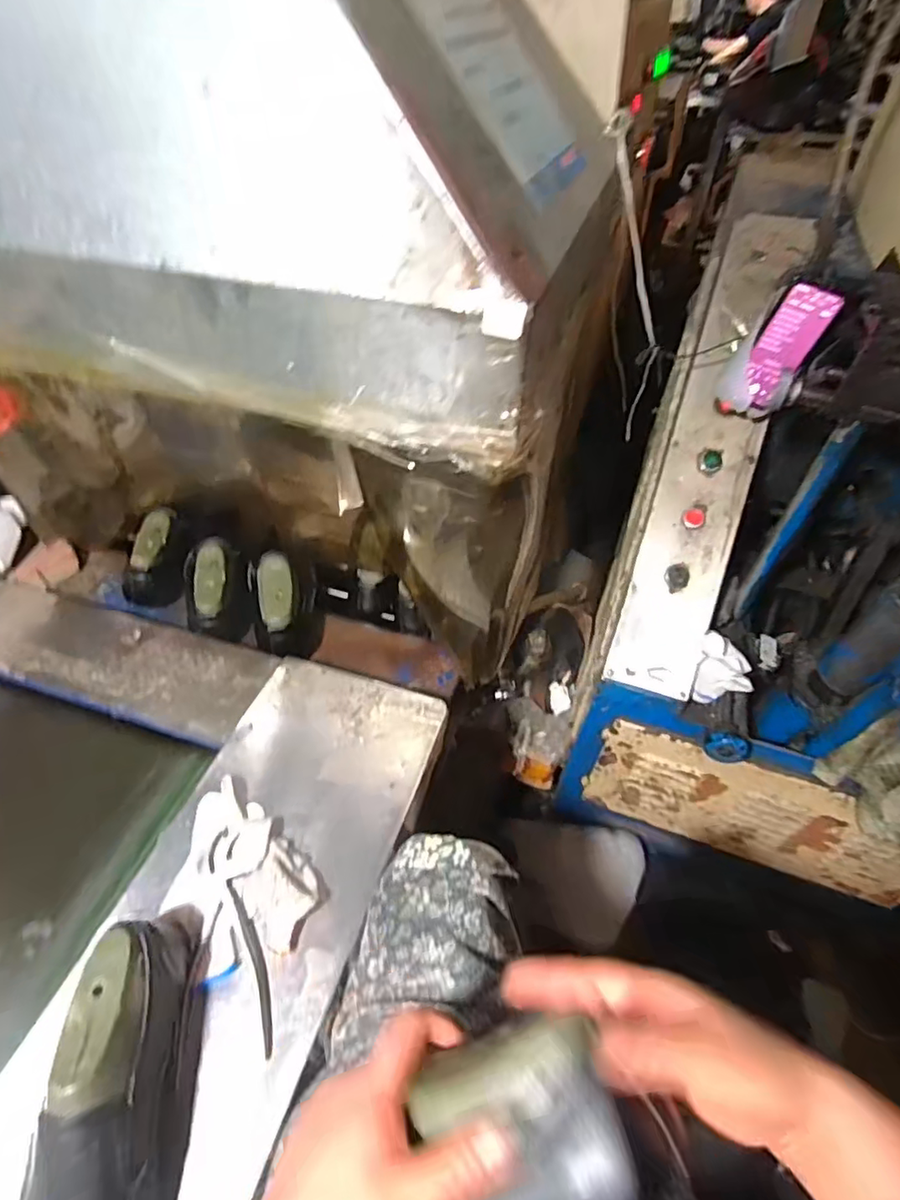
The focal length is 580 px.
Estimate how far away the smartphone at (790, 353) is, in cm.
76.6
